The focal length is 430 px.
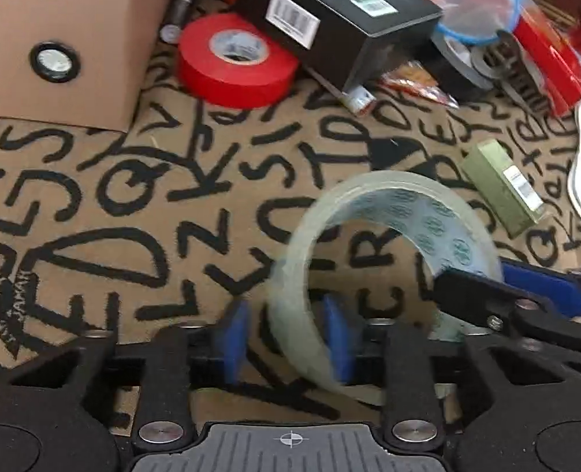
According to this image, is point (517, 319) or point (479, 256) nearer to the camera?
point (517, 319)

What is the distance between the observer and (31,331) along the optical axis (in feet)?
0.49

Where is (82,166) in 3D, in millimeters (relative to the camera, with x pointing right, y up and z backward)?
(-103, 33, -194)

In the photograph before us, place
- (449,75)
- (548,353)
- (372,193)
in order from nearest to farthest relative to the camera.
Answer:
(548,353), (372,193), (449,75)

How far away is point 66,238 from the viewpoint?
174 mm

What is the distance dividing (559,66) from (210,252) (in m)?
0.33

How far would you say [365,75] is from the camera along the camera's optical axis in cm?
24.1

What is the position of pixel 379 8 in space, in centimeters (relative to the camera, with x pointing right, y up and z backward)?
(5.3, 13.3, -22.5)

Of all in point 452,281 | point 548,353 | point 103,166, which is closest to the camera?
point 548,353

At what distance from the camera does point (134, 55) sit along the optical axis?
0.18m

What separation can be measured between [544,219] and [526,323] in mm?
196

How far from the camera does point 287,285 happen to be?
0.484 feet

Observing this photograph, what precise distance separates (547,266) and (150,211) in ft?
0.78

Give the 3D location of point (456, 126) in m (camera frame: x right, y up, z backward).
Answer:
(0.120, 0.077, -0.289)

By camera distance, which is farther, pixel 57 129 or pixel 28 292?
pixel 57 129

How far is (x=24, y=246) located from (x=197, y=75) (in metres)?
0.13

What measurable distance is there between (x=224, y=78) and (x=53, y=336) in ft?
0.52

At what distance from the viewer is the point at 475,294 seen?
13.6 centimetres

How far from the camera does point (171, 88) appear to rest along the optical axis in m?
0.23

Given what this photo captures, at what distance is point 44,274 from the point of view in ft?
0.54

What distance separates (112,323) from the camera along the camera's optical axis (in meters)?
0.16

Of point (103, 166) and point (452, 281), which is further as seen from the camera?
point (103, 166)

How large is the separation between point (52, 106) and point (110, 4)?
0.07 metres
